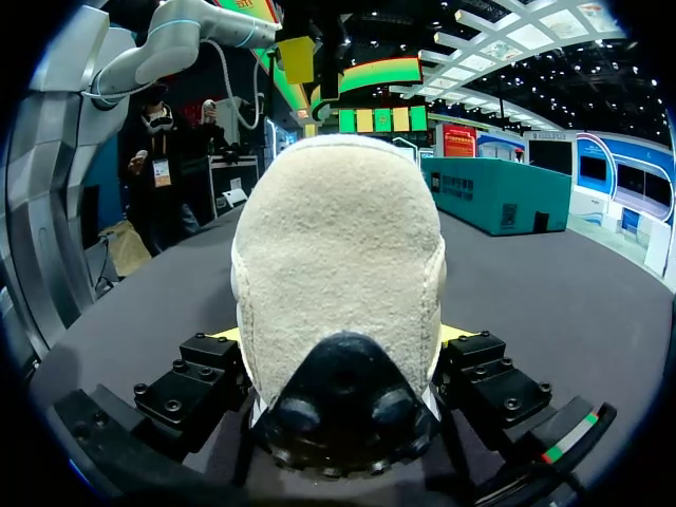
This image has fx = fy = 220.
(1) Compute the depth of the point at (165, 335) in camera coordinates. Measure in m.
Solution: 0.137
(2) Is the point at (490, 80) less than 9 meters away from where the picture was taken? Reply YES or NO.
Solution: YES
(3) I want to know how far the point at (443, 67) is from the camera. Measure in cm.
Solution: 440.7
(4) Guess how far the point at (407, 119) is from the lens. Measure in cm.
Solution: 606.2
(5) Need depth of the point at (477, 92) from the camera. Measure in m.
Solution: 5.047
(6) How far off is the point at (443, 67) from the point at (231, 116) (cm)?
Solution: 581.2
